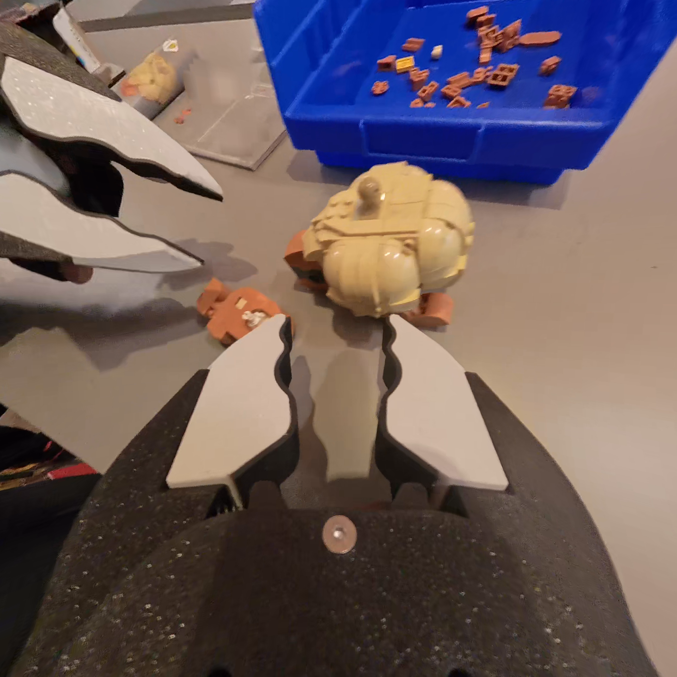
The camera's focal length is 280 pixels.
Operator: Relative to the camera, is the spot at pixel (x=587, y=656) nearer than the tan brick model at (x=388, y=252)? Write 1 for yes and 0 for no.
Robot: 1
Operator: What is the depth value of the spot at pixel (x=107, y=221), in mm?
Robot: 139 millimeters
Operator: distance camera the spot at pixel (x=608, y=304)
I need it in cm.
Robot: 16.2 centimeters
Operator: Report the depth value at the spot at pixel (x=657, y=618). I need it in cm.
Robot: 11.2 centimeters
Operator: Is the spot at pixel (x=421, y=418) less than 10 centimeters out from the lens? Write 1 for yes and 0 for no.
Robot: 1
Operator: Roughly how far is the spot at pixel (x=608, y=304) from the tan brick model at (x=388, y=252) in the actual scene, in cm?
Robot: 13.9 centimeters
